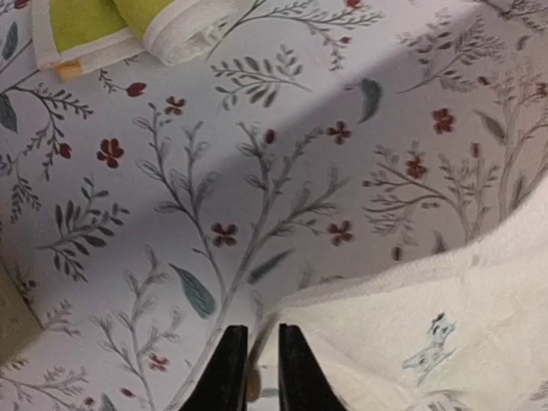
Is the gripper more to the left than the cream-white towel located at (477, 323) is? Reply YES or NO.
YES

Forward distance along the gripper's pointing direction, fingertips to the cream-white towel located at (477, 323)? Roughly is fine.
2 inches

